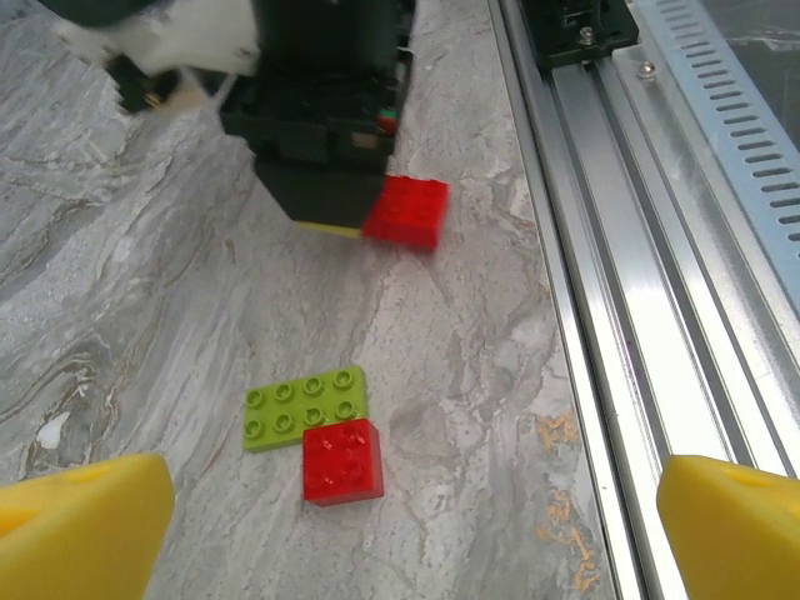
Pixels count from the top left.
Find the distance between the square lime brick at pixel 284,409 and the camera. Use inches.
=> around 9.7 inches
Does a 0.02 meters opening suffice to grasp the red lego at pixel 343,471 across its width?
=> no
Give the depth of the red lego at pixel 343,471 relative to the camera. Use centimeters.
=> around 21.3 centimeters
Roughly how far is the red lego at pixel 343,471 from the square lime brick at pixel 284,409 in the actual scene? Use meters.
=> around 0.051 meters
